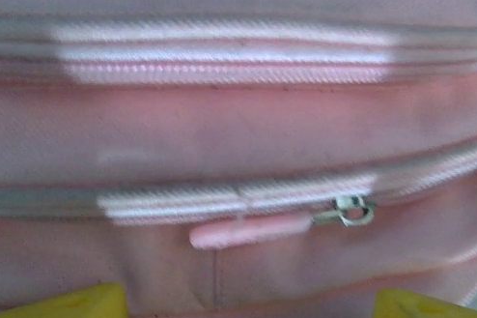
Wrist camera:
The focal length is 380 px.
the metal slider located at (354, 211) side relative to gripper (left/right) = right
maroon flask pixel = not visible
